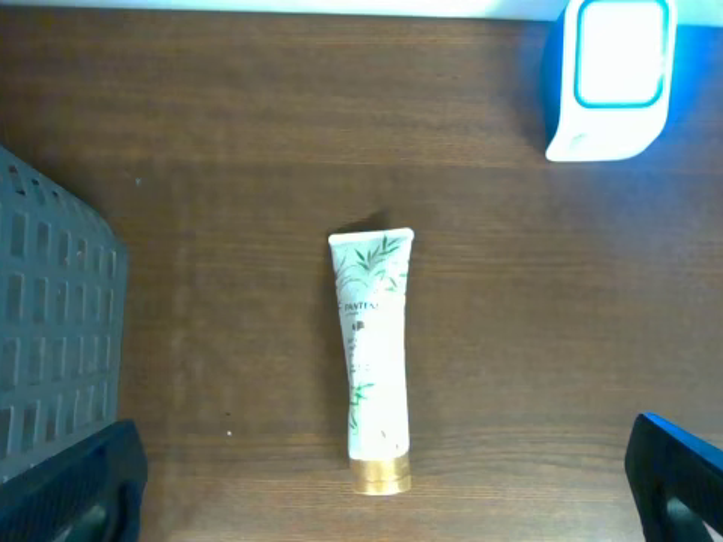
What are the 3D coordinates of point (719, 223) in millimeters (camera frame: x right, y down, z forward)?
(333, -44, 432)

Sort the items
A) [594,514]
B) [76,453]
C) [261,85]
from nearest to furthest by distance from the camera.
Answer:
1. [76,453]
2. [594,514]
3. [261,85]

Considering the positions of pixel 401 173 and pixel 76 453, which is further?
pixel 401 173

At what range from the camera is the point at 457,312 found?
17.02 inches

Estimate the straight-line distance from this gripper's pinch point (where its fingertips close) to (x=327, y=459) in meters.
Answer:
0.352

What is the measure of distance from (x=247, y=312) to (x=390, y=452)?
173 mm

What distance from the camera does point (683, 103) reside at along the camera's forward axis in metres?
0.447

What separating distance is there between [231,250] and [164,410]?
0.149m

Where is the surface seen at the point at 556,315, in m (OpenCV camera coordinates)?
(0.175, 0.040, 0.428)

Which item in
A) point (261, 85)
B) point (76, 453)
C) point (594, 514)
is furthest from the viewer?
point (261, 85)

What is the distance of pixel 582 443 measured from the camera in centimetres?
41.4

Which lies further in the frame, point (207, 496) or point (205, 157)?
point (205, 157)

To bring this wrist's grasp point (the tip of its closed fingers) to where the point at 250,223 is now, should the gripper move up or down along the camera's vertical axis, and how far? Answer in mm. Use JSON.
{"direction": "up", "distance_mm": 77}

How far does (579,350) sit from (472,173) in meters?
0.186

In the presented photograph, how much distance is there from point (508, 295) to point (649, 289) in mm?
130

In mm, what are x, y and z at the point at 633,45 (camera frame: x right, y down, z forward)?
(218, -181, 376)

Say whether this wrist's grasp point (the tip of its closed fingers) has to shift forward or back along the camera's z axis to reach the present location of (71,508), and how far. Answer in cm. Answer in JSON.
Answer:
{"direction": "back", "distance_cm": 1.9}

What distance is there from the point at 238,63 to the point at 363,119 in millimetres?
131

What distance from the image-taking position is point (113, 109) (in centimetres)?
46.9

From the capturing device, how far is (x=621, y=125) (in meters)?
0.387

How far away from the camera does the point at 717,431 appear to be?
0.409m

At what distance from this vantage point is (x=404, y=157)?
0.452 meters

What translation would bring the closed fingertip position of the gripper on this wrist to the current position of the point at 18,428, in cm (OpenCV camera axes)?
(-20.4, 5.8, 20.0)

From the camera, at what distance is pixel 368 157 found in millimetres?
454

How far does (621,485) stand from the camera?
408 mm

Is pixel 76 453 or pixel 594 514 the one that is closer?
pixel 76 453

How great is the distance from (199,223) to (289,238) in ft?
0.273
